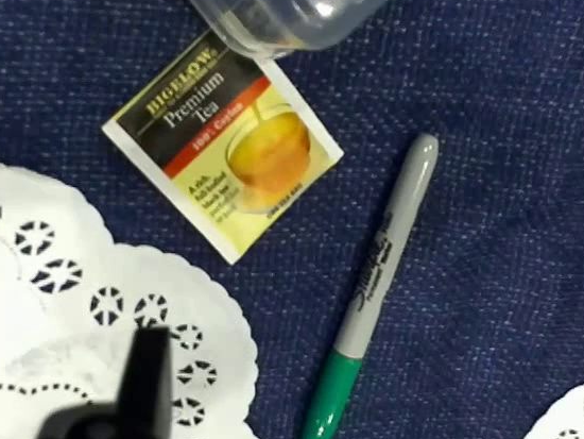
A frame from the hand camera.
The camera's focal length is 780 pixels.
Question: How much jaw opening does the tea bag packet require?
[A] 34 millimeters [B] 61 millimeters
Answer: [B]

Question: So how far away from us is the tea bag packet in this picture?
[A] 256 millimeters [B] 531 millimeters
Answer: [A]

